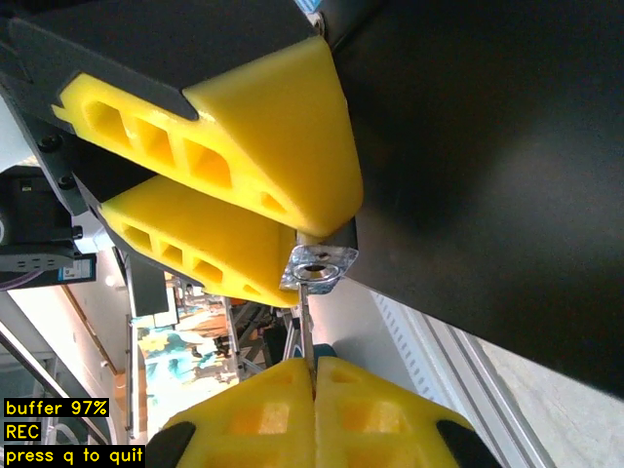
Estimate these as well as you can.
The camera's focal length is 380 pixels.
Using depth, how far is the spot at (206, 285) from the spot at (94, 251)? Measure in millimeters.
332 millimeters
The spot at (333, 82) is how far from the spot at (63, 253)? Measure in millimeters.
366 millimeters
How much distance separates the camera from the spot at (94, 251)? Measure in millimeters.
393 millimeters
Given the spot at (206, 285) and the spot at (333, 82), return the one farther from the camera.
the spot at (206, 285)
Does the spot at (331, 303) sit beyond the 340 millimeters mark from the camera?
yes
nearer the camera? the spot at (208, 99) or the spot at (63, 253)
the spot at (208, 99)
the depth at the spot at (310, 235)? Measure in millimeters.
83 millimeters
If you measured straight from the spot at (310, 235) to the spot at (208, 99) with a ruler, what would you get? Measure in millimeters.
34 millimeters
